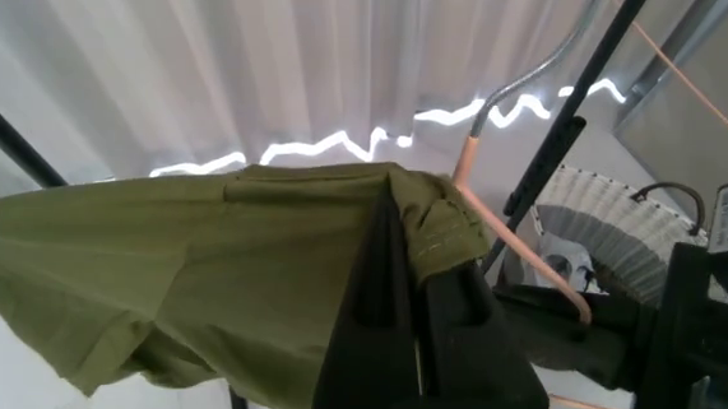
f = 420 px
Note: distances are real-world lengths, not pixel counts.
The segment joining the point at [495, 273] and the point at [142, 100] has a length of 1.18 metres.
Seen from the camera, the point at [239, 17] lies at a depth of 1.11 metres.
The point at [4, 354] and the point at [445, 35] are 1.61 metres apart.
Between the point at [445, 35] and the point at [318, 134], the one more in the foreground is the point at [445, 35].
